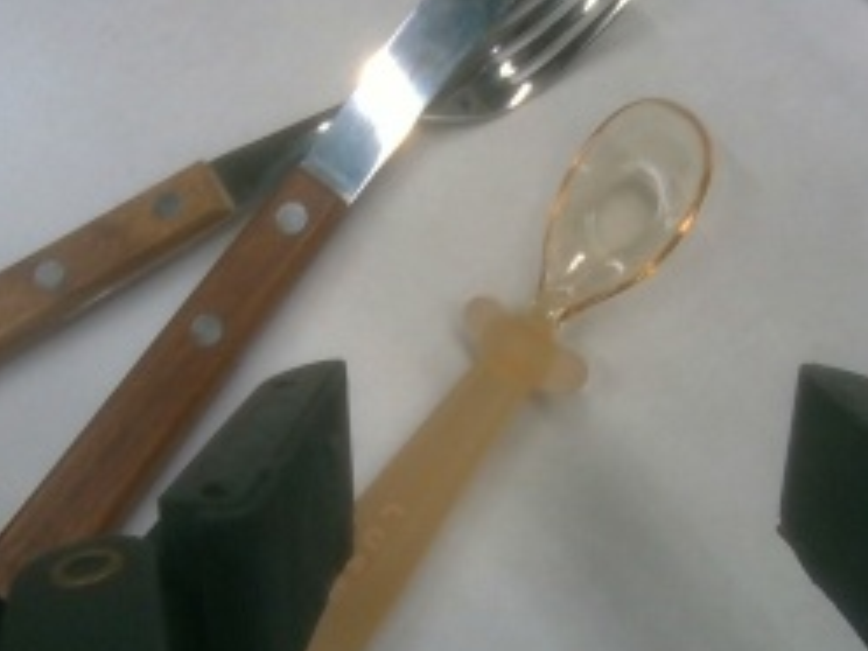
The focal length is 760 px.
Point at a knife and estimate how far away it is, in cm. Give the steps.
Position in the image: (120, 449)
Edge pixels: (235, 238), (293, 283)
Span in the image = √((293 − 235)² + (283 − 238)²) = 73 px
Actual span ≈ 1.4 cm
Distance = focal length × actual span ÷ span in the image = 760 × 1.4 ÷ 73 = 14.6 cm
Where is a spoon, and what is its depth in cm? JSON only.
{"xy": [631, 194], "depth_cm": 16.1}
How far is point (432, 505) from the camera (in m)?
0.137
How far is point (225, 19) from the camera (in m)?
0.172
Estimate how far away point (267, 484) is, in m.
0.072
